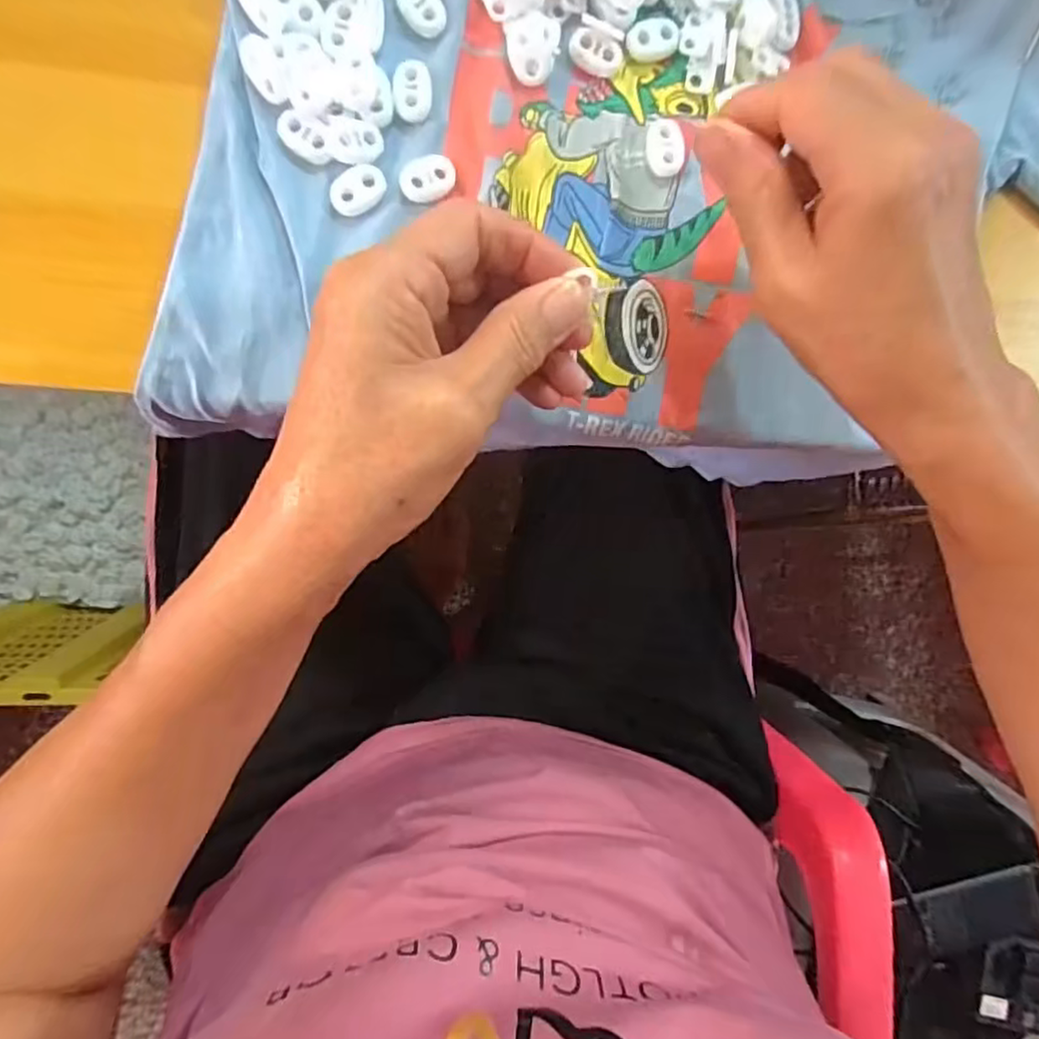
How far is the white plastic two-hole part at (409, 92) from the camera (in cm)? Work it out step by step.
Edge pixels: (408, 59), (416, 123)
True size: about 2.5 cm
Size in the image = sqrt((416 - 408)^2 + (123 - 59)^2) = 64 px
Focal length: about 660 px
Depth = focal length * true size / size in the image = 660 * 2.5 / 64 = 25.8 cm
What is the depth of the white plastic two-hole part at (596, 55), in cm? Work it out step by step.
Edge pixels: (568, 52), (622, 52)
True size: about 2.3 cm
Size in the image = 622 - 568 = 54 px
Depth = focal length * true size / size in the image = 660 * 2.3 / 54 = 28.1 cm
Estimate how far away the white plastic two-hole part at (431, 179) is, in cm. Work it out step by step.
Edge pixels: (398, 178), (456, 178)
True size: about 2.3 cm
Size in the image = 456 - 398 = 58 px
Depth = focal length * true size / size in the image = 660 * 2.3 / 58 = 26.2 cm
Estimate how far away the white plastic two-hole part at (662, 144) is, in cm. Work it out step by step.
Edge pixels: (665, 118), (665, 178)
True size: about 2.5 cm
Size in the image = 178 - 118 = 60 px
Depth = focal length * true size / size in the image = 660 * 2.5 / 60 = 27.5 cm
